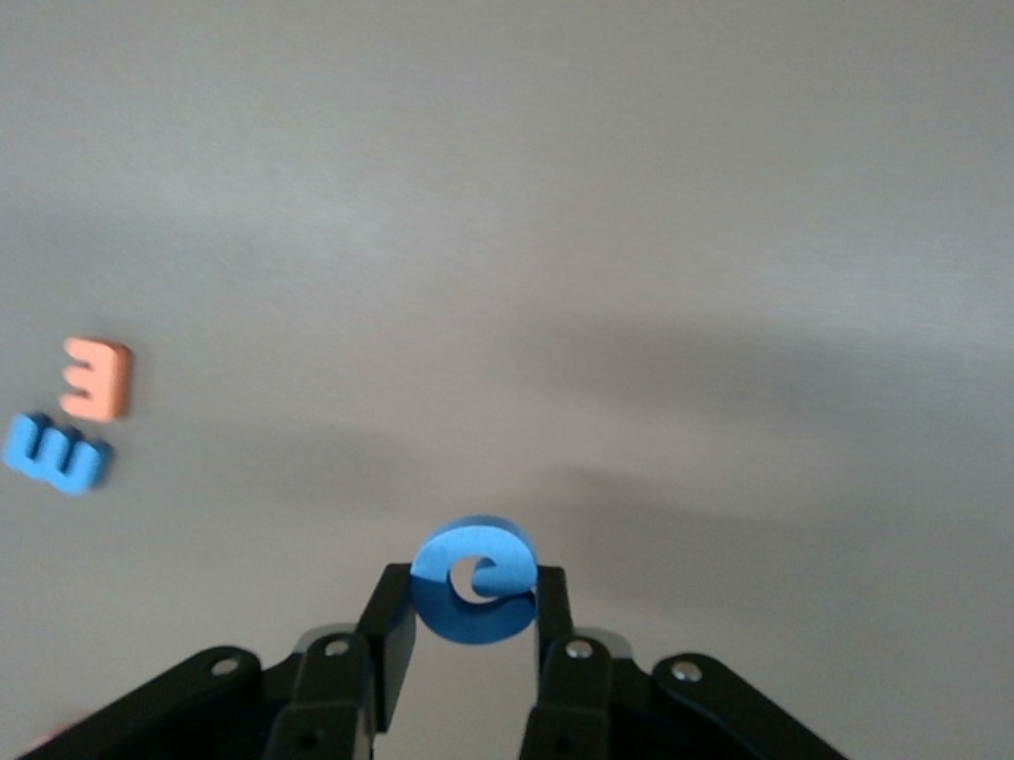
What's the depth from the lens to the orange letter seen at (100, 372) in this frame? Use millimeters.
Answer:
Close to 243 millimeters.
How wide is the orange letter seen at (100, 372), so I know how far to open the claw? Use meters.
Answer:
The orange letter seen at (100, 372): about 0.024 meters.
